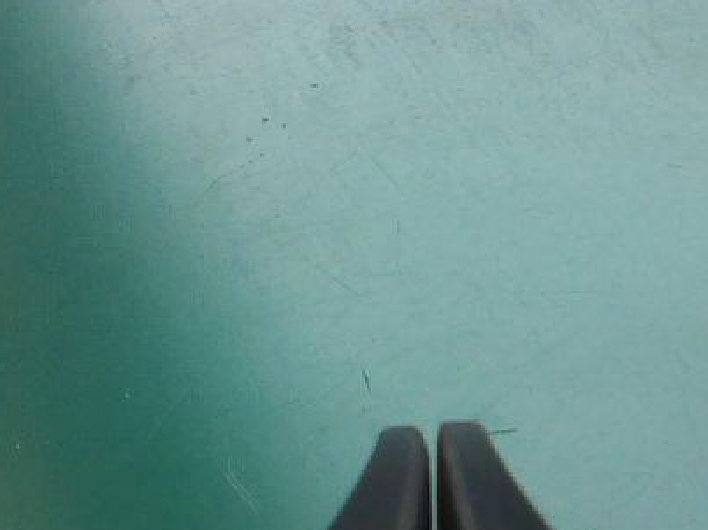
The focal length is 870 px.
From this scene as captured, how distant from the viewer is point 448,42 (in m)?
0.416

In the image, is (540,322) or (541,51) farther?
(541,51)

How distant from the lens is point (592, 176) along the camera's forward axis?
34.7cm

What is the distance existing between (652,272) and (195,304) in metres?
0.172

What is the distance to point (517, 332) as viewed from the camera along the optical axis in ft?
1.003

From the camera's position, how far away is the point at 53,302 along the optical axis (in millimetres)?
352

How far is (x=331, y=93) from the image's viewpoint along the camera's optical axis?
0.406m

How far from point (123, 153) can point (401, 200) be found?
133mm

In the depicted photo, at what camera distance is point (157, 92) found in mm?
426

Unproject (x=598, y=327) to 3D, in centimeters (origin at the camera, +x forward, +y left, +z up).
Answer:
(30.2, -8.6, -2.2)

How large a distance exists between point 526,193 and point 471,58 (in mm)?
91

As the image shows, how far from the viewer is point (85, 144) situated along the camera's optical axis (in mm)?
410

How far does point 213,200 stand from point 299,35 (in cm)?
11.3

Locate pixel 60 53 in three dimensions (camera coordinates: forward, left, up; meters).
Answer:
(0.458, 0.148, 0.108)

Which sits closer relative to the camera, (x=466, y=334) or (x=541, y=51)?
(x=466, y=334)

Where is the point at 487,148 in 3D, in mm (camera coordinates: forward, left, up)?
(366, -57, 50)

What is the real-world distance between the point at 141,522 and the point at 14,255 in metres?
0.141

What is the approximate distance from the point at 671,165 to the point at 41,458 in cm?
25.9

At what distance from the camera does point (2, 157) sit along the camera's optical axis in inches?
16.29

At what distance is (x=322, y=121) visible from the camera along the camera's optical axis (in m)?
0.395
